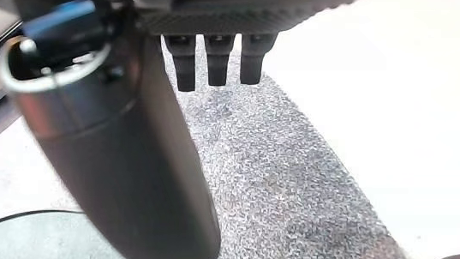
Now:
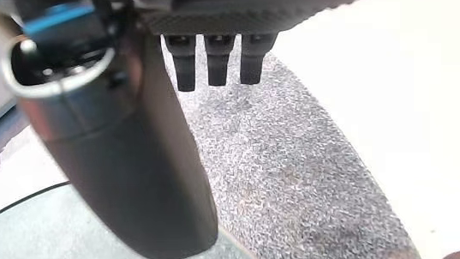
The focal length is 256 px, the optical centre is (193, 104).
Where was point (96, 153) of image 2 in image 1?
on the gripper
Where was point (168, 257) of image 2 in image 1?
on the gripper
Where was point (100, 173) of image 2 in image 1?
on the gripper
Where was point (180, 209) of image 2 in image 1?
on the gripper
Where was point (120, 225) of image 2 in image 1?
on the gripper
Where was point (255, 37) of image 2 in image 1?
on the gripper
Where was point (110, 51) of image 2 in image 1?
on the gripper
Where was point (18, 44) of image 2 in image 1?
on the gripper
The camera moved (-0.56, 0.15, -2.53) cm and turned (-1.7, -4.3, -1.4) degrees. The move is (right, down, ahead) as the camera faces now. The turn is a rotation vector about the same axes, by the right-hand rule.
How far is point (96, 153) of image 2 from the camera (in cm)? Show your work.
In image 1: it moves with the camera, so can't triangulate
Depth by eye ≈ 4.7 cm
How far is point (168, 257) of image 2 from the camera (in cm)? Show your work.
In image 1: it moves with the camera, so can't triangulate
Depth by eye ≈ 6.6 cm
